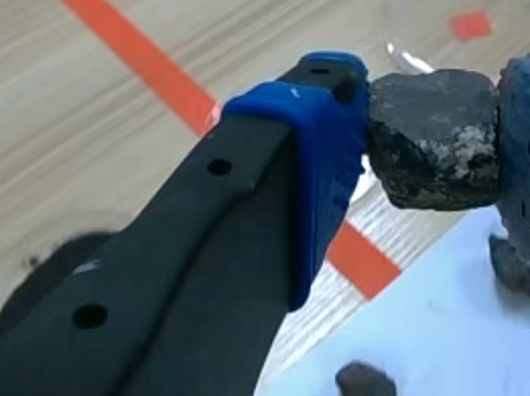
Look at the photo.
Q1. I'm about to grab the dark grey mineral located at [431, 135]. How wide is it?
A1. 0.02 meters

